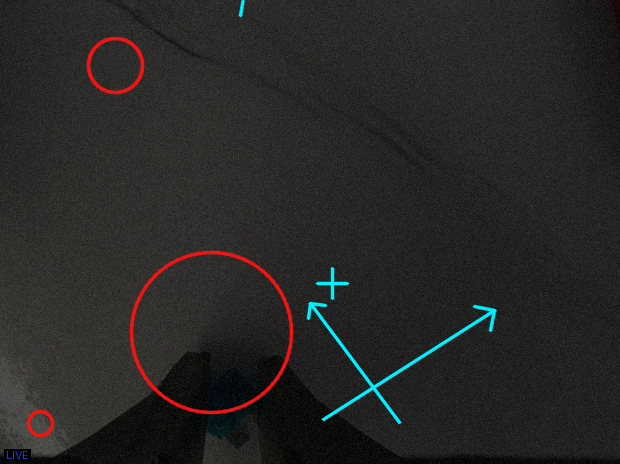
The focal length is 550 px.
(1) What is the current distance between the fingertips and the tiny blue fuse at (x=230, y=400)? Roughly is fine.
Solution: Approx. 0.01 m
